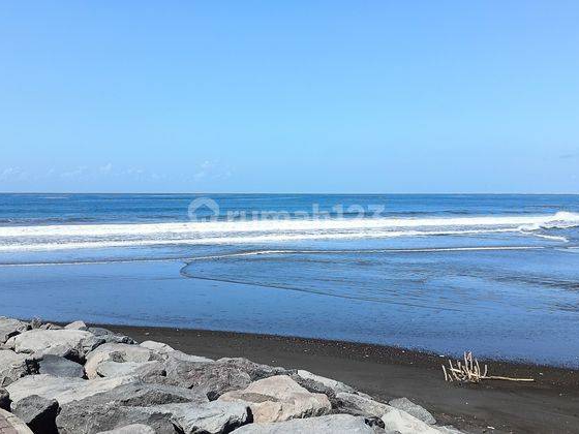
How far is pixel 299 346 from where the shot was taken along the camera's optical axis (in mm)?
9399

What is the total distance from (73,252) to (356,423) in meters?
20.2

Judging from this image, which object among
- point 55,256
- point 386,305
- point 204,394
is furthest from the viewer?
point 55,256

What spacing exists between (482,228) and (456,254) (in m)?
17.9

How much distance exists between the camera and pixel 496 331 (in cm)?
1039

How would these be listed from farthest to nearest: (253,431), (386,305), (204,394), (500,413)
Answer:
1. (386,305)
2. (500,413)
3. (204,394)
4. (253,431)

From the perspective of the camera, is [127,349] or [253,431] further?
[127,349]

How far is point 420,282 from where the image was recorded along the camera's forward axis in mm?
15580

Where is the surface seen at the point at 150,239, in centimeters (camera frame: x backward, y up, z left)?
(-2900, -108, 673)

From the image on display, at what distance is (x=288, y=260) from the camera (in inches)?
805

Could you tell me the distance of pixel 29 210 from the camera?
198ft

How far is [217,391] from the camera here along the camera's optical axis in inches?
224

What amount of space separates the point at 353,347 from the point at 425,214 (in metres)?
53.7

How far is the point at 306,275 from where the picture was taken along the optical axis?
664 inches

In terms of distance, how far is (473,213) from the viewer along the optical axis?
65.7 m

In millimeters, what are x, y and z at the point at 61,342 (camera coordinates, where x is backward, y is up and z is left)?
(-7438, -1561, 2832)

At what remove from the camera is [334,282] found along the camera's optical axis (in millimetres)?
15530

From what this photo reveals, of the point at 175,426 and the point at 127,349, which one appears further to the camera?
the point at 127,349

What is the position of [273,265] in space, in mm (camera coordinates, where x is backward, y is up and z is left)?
(-19294, -1548, 516)

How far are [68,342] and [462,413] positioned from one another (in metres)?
4.78

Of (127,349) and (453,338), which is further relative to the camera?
(453,338)

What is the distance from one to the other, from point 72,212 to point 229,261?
42.3 m

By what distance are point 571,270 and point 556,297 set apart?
5.40 m
